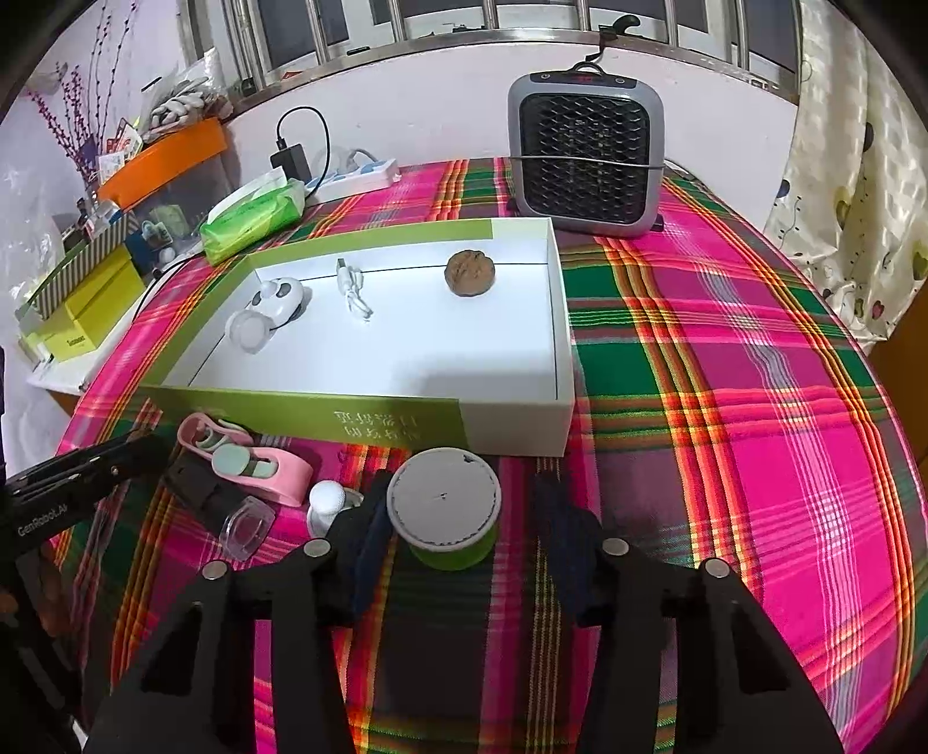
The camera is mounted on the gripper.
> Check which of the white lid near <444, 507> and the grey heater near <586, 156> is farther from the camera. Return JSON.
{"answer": "grey heater"}
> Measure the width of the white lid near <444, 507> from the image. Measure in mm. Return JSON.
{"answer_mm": 33}
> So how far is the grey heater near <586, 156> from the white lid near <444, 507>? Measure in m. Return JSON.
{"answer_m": 0.242}
